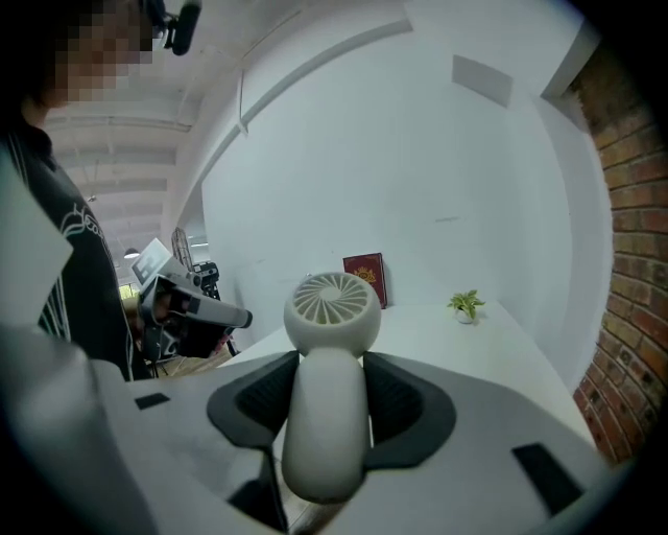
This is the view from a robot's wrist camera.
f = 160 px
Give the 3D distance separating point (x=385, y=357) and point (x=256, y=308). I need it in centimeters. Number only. 125.1
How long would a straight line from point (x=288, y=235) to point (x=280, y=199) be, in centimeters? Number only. 21.4
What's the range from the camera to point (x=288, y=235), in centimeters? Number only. 82.1
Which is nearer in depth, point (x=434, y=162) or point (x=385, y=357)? point (x=385, y=357)
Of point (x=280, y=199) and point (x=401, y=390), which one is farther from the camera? point (x=280, y=199)
